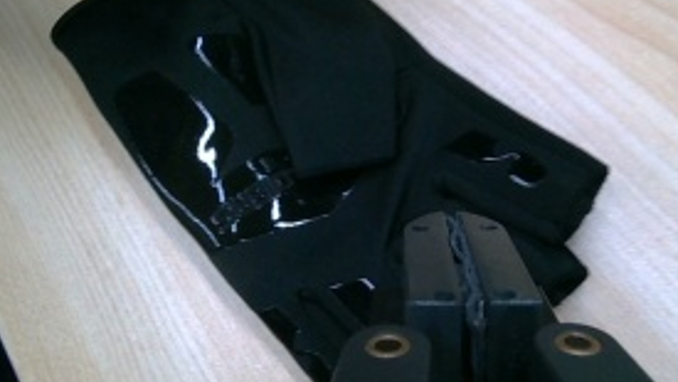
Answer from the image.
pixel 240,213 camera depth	15.6cm.
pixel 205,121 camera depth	16.6cm.
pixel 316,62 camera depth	17.3cm.
